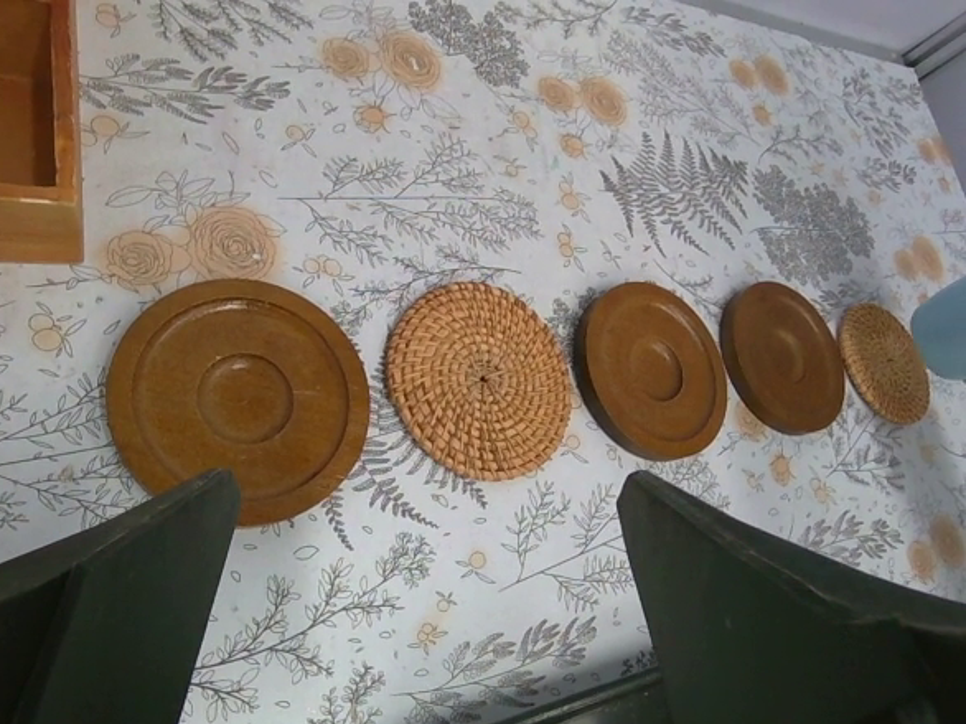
how much to nudge the hand left or right for the ringed wooden coaster located at column 785, row 366
In centimeters, please.
Answer: right: 24.0 centimetres
Along the approach vector, what's the offset from the TCP to the woven straw coaster located at column 477, row 366, in centimeters?
Answer: 14.6 centimetres
L/R offset to the woven straw coaster located at column 477, row 366 from the tips, in centimeters?
Answer: right: 2.2 centimetres
Relative to where the hand is now, is the brown wooden coaster located at column 234, row 375 left or right?
Answer: left
